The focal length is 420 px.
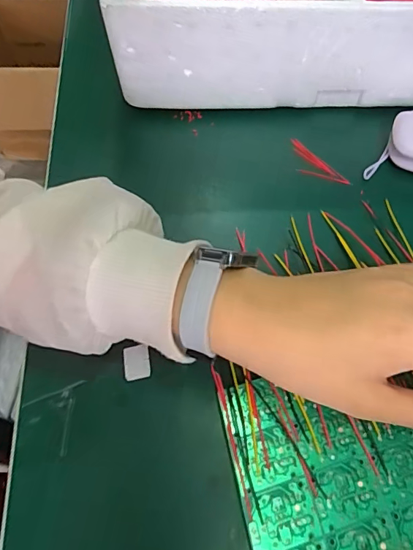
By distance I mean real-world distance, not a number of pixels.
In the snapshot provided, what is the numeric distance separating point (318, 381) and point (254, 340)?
0.034 metres

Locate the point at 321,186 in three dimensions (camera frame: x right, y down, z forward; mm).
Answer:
(99, -77, 344)

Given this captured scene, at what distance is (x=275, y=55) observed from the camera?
1.001 feet

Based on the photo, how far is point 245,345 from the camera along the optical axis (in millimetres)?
213

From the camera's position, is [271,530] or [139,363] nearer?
[271,530]

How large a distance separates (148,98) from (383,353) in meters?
0.280

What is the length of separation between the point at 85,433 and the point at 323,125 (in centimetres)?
31.0

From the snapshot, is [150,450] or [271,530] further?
[150,450]

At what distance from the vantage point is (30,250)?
24.3 centimetres

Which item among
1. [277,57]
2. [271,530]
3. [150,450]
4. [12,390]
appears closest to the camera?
[271,530]

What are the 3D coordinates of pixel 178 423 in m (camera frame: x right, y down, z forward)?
(-0.014, 0.083, 0.279)

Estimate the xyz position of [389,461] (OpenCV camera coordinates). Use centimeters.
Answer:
(10.0, 9.6, 24.3)

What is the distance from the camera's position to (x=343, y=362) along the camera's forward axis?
19.7 centimetres

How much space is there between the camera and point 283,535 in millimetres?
233

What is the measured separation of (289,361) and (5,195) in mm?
193

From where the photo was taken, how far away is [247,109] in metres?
0.366

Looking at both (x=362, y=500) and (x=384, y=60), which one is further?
(x=384, y=60)

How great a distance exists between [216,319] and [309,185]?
0.620 ft

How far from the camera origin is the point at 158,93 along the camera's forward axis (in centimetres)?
34.6

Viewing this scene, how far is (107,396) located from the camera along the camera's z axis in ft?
0.920

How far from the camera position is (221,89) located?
341 millimetres

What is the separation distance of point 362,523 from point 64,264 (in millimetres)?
200

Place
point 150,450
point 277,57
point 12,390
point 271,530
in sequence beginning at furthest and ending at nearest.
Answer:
point 12,390, point 277,57, point 150,450, point 271,530
